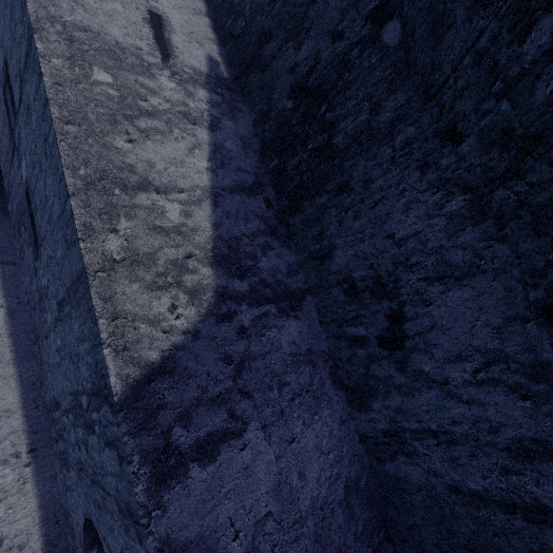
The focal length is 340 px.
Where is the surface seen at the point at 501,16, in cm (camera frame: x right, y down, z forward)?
(136, -158, 216)

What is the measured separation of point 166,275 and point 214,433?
140cm

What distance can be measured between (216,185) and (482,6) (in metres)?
2.58

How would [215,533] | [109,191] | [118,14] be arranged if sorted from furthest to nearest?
[118,14], [109,191], [215,533]

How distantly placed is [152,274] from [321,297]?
200 centimetres

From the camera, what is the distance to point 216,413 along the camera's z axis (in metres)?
2.83

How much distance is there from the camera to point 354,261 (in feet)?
12.0

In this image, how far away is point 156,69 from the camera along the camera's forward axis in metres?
3.77

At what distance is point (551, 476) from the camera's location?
2.66m

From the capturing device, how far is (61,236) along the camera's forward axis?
2955 millimetres

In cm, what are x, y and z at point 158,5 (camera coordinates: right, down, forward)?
(-148, -337, 417)

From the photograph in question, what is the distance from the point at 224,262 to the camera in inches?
136

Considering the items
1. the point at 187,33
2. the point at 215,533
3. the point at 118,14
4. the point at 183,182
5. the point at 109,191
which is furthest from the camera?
the point at 187,33

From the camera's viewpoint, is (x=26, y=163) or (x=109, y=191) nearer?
(x=109, y=191)

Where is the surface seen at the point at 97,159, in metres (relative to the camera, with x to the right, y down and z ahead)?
(-1.59, -1.03, 2.91)

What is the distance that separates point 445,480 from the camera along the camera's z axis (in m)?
3.22

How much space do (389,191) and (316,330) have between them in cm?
172

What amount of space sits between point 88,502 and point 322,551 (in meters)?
2.36

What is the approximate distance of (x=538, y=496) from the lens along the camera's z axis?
8.95ft

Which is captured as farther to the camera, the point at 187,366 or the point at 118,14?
the point at 118,14

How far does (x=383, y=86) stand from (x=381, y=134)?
43cm

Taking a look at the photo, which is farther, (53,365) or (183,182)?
(53,365)

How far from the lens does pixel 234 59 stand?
15.4 ft
